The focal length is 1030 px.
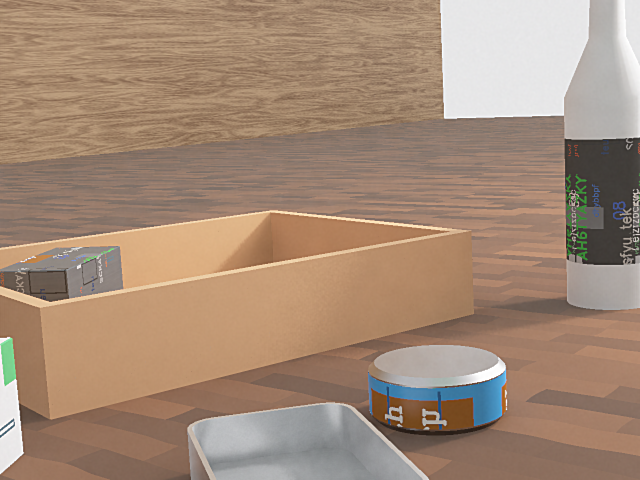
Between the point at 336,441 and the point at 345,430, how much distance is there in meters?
0.010

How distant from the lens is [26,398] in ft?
2.304

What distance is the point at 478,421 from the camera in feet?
1.982

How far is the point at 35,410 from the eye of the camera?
2.271 feet

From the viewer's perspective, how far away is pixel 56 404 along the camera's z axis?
26.58 inches

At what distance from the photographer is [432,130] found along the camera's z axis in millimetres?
4519

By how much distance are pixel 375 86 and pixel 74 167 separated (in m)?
2.460

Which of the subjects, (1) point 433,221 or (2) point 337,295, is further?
(1) point 433,221

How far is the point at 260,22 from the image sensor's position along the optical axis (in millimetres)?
4662

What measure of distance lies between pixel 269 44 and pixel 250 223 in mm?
3719

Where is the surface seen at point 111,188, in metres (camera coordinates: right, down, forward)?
(-0.489, -0.121, 2.408)

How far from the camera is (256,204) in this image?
6.243 feet

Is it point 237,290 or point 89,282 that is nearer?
point 237,290

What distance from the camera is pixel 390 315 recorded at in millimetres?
853

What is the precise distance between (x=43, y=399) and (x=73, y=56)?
335.7 cm

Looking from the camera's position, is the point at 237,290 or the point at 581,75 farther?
the point at 581,75

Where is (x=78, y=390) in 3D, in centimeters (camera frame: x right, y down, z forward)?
(-16.1, 10.0, 68.4)
